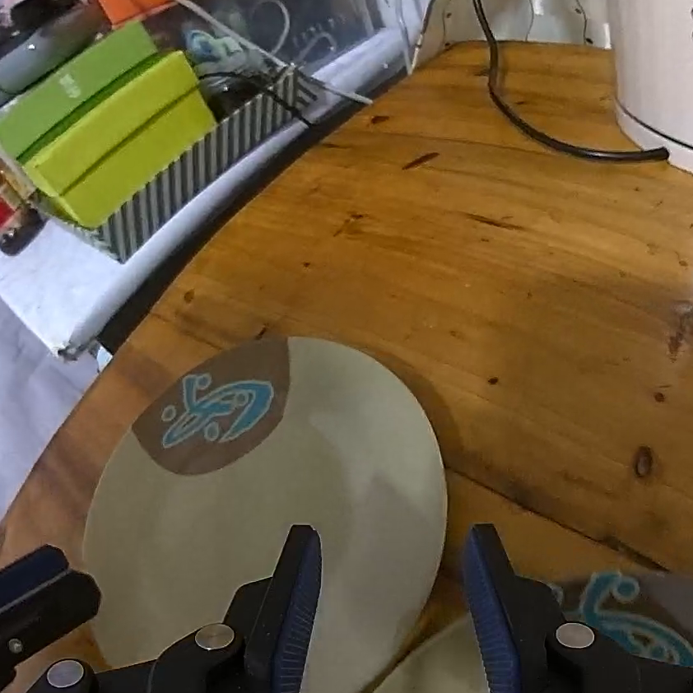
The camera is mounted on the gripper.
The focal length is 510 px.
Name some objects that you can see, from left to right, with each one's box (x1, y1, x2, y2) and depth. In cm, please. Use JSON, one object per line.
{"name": "green box", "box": [24, 51, 216, 228], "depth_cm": 30.9}
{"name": "striped box", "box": [95, 71, 316, 263], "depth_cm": 32.1}

